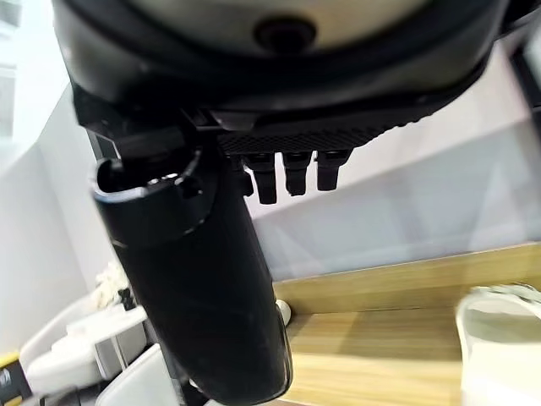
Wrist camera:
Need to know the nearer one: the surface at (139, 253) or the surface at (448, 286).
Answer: The surface at (139, 253) is closer to the camera.
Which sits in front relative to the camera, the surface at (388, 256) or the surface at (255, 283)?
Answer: That would be the surface at (255, 283).
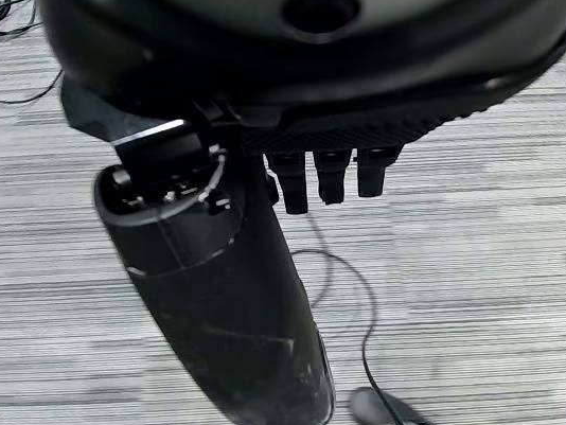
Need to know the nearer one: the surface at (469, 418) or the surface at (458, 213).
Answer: The surface at (469, 418) is closer to the camera.
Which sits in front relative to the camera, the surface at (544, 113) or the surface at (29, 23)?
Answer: That would be the surface at (544, 113).
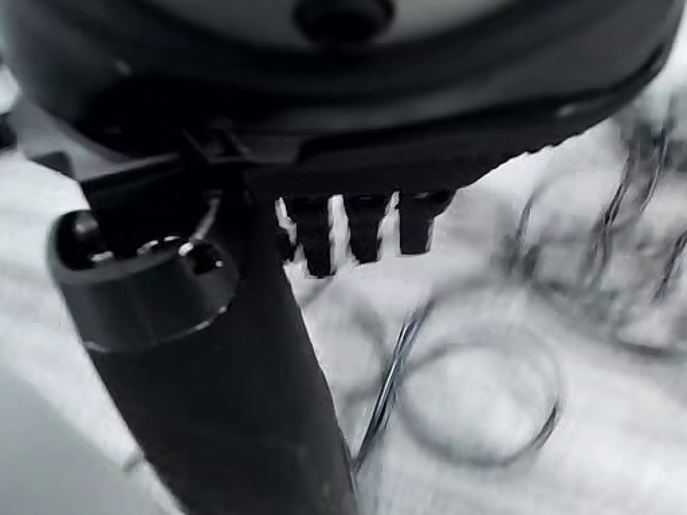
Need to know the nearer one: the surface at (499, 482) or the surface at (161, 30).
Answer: The surface at (161, 30) is closer to the camera.
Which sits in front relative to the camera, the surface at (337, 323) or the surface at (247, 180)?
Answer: That would be the surface at (247, 180).
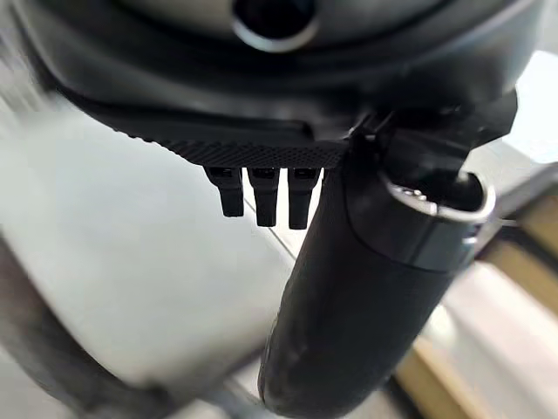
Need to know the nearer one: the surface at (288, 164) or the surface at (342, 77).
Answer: The surface at (342, 77) is closer to the camera.
